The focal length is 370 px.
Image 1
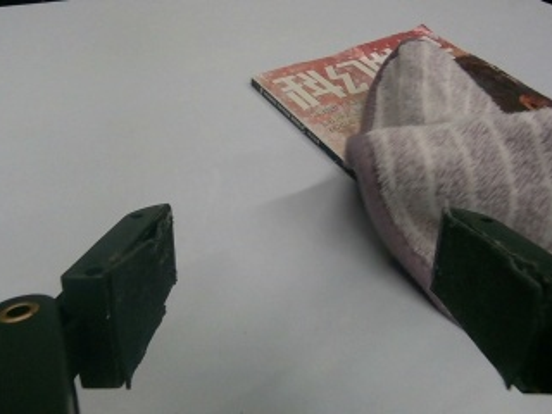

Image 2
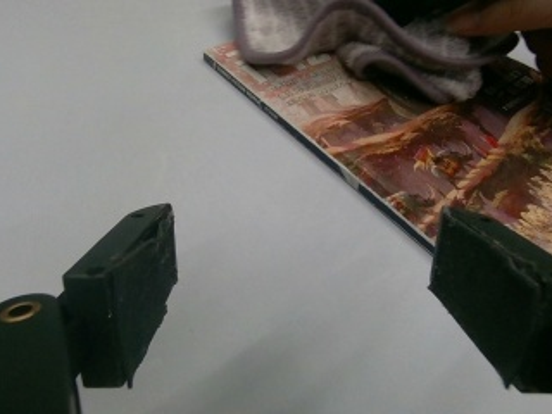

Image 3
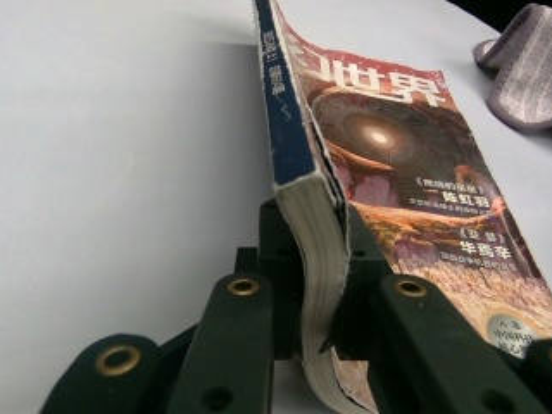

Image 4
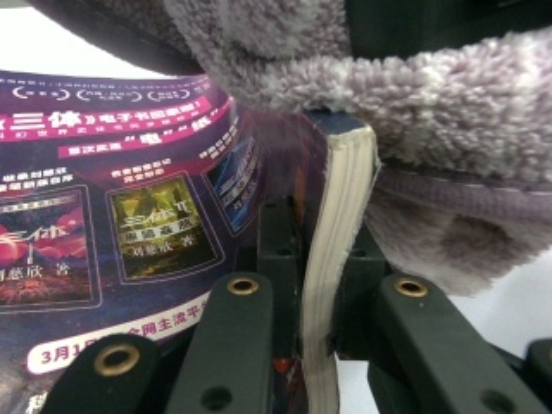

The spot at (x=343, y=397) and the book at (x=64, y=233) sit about 0.121m from each other.
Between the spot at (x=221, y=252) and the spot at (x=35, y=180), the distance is 0.093m.
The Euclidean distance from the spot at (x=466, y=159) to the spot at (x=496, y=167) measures 0.006m.
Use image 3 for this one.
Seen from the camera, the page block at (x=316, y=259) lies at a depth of 0.072m.
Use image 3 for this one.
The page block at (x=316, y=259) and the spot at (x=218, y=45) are 0.224m apart.
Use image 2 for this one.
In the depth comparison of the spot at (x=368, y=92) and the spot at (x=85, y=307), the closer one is the spot at (x=85, y=307).
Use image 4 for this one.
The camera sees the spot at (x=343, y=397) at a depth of 0.107m.
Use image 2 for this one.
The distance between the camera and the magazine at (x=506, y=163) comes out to 0.199m.
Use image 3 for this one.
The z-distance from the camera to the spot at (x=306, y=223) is 0.069m.
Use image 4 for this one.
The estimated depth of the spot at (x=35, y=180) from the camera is 0.167m.
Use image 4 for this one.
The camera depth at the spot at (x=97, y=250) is 0.146m.
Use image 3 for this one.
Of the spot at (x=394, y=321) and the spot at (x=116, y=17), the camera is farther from the spot at (x=116, y=17).
